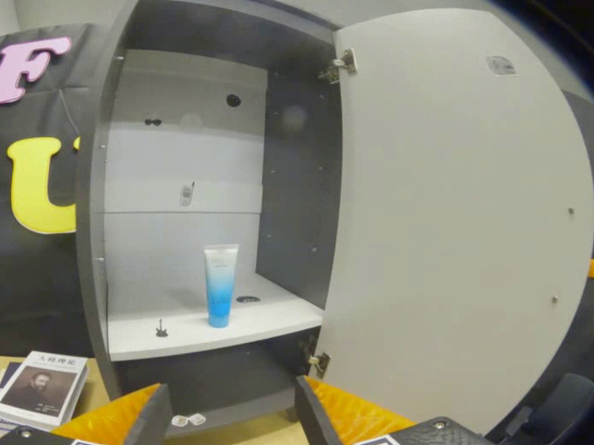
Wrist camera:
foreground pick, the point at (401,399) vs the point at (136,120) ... the point at (401,399)
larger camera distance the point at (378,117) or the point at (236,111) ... the point at (236,111)
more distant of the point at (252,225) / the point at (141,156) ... the point at (252,225)
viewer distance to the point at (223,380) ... 0.47m
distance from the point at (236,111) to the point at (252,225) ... 0.33m
